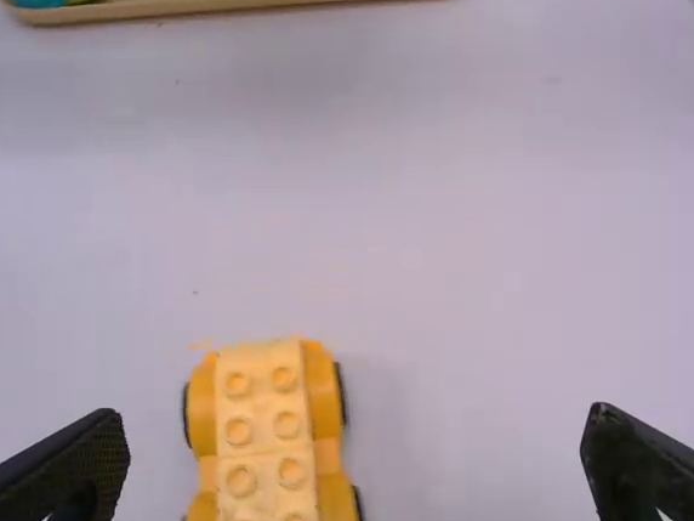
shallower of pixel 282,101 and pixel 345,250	Pixel 345,250
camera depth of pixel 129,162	0.282 meters
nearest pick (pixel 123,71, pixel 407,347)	Pixel 407,347
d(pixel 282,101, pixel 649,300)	0.247 meters
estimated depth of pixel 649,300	0.239 meters
